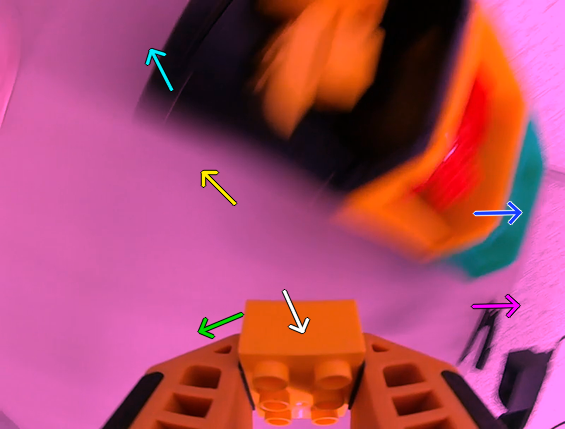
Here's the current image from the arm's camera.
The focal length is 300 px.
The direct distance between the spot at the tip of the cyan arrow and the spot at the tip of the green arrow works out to 7 inches.
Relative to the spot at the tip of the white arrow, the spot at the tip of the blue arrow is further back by 8 inches.
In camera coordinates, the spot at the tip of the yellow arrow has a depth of 6 inches.
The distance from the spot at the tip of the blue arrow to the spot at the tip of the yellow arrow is 13 inches.
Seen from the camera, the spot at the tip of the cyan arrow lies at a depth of 5 inches.
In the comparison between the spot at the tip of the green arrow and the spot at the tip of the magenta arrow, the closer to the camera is the spot at the tip of the green arrow.
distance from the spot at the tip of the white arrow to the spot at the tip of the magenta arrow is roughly 32 inches
